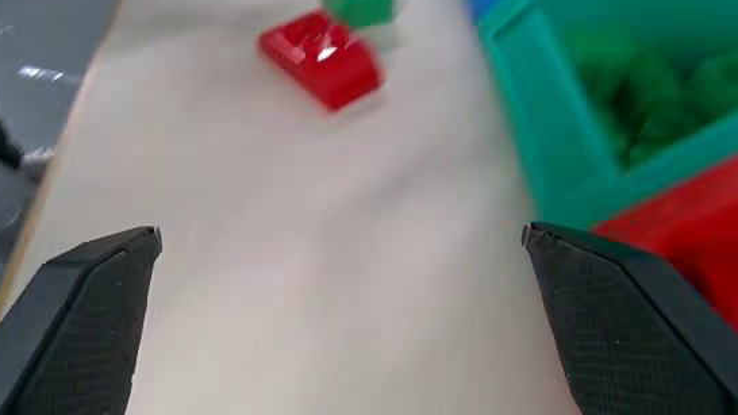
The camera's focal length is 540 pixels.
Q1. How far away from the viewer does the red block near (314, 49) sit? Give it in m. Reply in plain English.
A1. Maybe 0.257 m.

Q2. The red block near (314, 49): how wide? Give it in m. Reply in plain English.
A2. I'd say 0.036 m.

